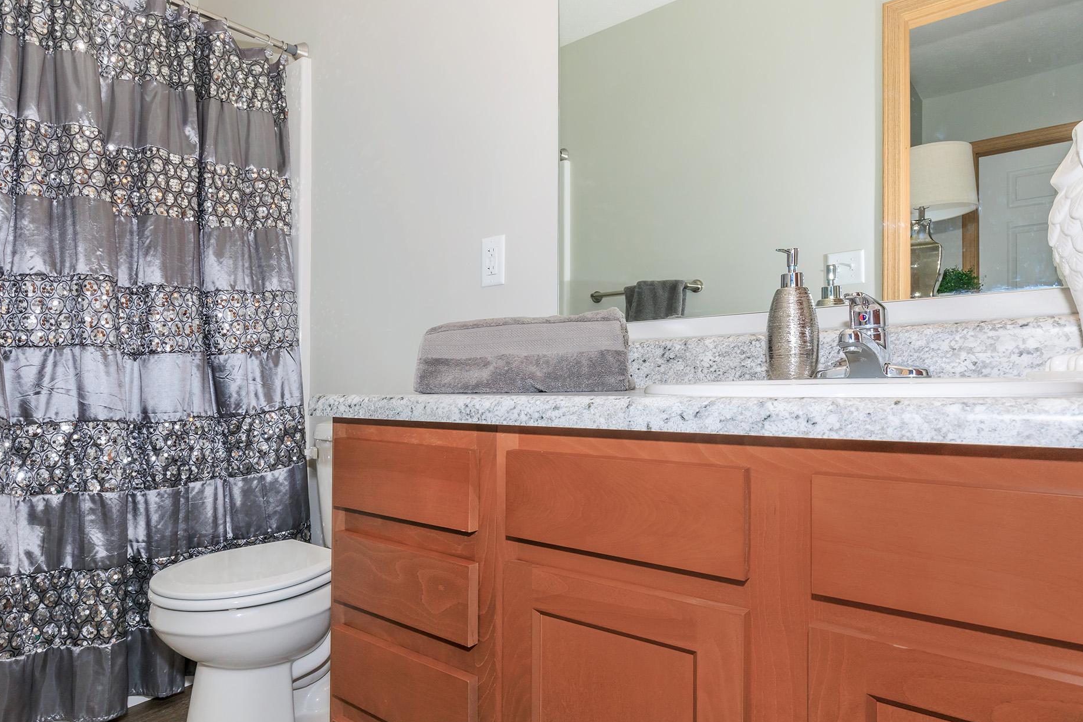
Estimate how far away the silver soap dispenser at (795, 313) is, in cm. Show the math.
Endpoints: (793, 247), (792, 379)
Actual size ~ 20.7 cm
Size in pixels = sqrt((793 - 792)**2 + (379 - 247)**2) = 132 px
Focal length ~ 690 px
Distance = focal length * actual size / size in pixels = 690 * 20.7 / 132 = 108.2 cm
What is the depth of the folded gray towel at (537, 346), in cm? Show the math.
Endpoints: (417, 359), (626, 350)
Actual size ~ 35.2 cm
Size in pixels = sqrt((626 - 417)**2 + (359 - 350)**2) = 209 px
Distance = focal length * actual size / size in pixels = 690 * 35.2 / 209 = 116.2 cm
